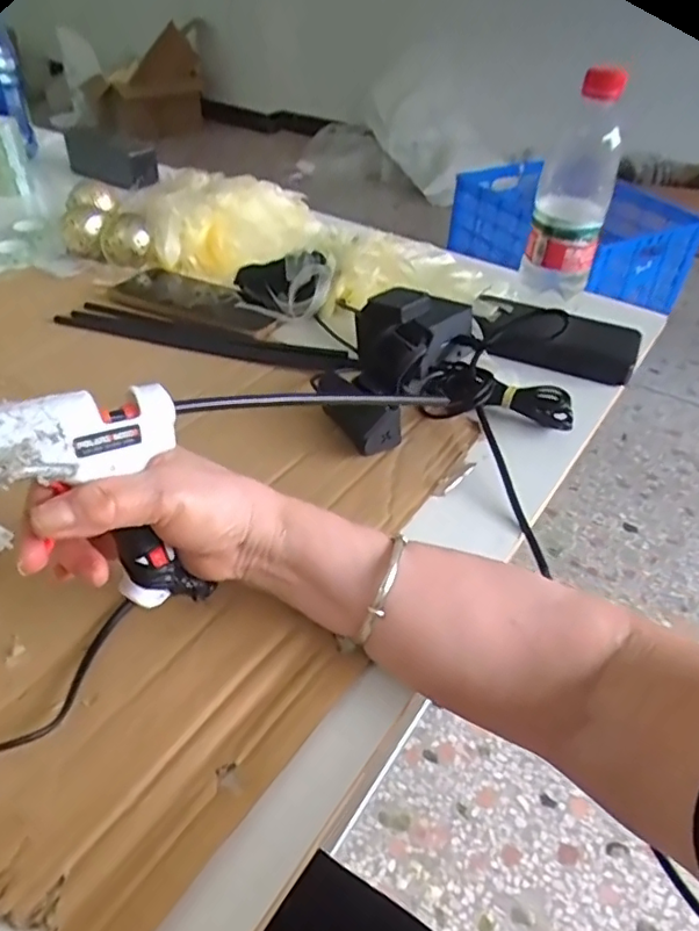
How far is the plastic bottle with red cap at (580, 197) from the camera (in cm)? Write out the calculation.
Edges: (610, 66), (545, 291)
Physical size ≈ 20.6 cm
Size in pixels = √((610 - 545)² + (291 - 66)²) = 234 px
Focal length ≈ 650 px
Distance = focal length · physical size / size in pixels = 650 · 20.6 / 234 = 57.2 cm
